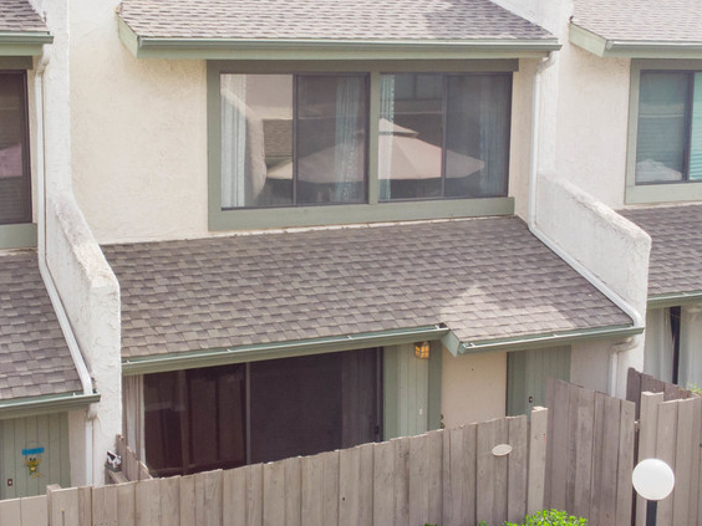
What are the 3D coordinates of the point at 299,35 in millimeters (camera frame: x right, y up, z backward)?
(-558, 2451, -11735)

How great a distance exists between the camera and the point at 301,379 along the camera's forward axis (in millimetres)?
11733

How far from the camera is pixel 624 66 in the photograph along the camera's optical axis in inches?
555

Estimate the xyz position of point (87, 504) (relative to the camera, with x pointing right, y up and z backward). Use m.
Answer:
(-1.91, -1.75, -7.90)

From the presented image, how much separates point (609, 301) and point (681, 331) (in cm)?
212

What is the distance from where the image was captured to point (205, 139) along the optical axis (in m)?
11.8

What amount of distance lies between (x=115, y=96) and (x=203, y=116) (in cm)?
98

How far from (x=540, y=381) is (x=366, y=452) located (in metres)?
4.25

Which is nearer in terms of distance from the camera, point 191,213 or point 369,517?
point 369,517

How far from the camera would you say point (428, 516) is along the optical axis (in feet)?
30.8

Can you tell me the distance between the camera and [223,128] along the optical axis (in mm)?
11939

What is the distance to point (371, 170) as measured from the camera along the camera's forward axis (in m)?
12.7

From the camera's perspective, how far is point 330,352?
11199 mm

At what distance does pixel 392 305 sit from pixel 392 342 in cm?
48

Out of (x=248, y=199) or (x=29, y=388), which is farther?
(x=248, y=199)

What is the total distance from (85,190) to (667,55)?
292 inches

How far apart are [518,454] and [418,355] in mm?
2440

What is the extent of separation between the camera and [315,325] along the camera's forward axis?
35.5ft

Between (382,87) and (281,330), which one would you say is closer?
(281,330)

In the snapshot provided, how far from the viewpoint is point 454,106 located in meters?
13.1

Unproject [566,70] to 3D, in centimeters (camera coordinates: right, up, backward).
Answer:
(269, 241, -1379)
